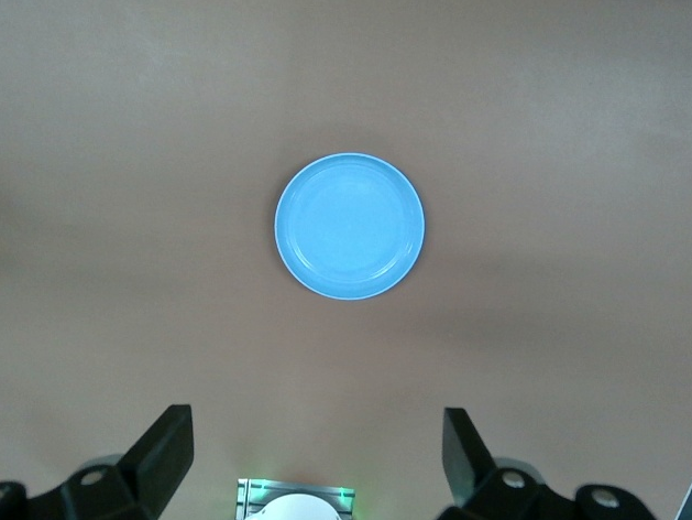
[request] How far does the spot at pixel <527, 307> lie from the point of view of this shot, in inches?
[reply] 24.4 in
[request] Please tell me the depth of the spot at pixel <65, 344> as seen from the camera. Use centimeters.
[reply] 62.7 cm
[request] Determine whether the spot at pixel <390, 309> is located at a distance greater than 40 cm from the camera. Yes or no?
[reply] yes
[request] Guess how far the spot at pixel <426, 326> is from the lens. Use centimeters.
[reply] 62.5 cm
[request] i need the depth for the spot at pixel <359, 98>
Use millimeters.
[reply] 541 mm
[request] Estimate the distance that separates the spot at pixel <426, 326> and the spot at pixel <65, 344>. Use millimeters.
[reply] 533 mm
